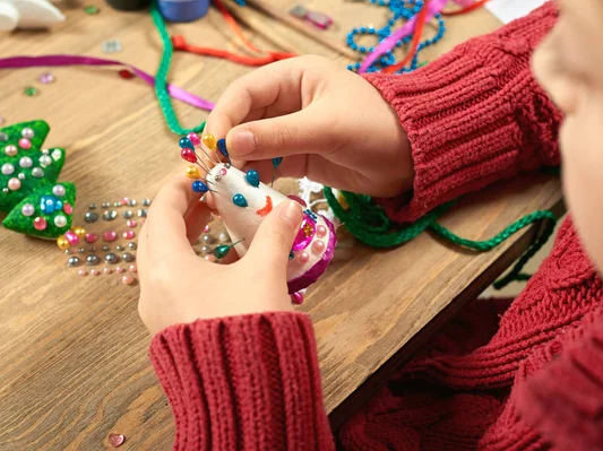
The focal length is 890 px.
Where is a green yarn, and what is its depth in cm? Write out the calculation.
Position in the image: (394, 234)
Edge pixels: (333, 211), (541, 248)
Apparent span = sqrt((541 - 333)^2 + (248 - 211)^2) = 211 px
Real span ≈ 11.8 cm
Depth = focal length * real span / apparent span = 890 * 11.8 / 211 = 49.8 cm
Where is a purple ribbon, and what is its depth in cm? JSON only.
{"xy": [94, 63], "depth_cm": 58.1}
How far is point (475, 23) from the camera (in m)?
0.606
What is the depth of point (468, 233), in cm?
50.0
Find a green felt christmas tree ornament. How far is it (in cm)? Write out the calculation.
Position in the image: (44, 211)
Edge pixels: (8, 228), (75, 197)
Apparent span = sqrt((75 - 8)^2 + (228 - 197)^2) = 74 px
Real span ≈ 4.1 cm
Depth = focal length * real span / apparent span = 890 * 4.1 / 74 = 49.3 cm
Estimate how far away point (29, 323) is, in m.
0.466
